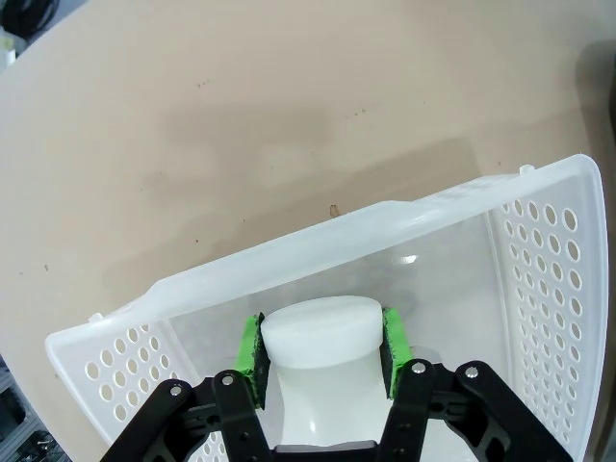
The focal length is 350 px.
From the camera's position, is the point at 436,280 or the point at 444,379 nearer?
the point at 444,379

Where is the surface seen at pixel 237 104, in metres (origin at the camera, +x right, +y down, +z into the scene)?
(-0.033, -0.061, 0.154)

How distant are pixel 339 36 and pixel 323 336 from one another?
13.2 cm

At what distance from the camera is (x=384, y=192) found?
159 mm

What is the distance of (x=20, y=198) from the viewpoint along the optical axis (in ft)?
0.559

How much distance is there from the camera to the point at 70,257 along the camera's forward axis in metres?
0.177

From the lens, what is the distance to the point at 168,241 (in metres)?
0.170

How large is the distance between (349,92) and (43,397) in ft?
1.046

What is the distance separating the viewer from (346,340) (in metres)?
0.126

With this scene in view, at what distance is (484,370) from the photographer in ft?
0.309

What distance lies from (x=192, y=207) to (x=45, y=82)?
129 millimetres

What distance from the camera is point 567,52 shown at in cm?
13.5

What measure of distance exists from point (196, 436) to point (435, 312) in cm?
12.8

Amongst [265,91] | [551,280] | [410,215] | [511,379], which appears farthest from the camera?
[511,379]

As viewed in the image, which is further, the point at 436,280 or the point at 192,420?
the point at 436,280

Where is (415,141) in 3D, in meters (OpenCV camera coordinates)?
(0.050, -0.044, 0.153)

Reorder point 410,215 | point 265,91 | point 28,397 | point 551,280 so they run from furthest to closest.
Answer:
point 28,397
point 265,91
point 551,280
point 410,215

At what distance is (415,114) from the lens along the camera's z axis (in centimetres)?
15.1

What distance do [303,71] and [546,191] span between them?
4.55 inches

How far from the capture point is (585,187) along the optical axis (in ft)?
0.277

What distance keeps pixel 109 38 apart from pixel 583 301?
254 millimetres

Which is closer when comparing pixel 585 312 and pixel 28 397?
pixel 585 312

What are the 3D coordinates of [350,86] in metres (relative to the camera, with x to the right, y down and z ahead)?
(0.020, -0.068, 0.149)
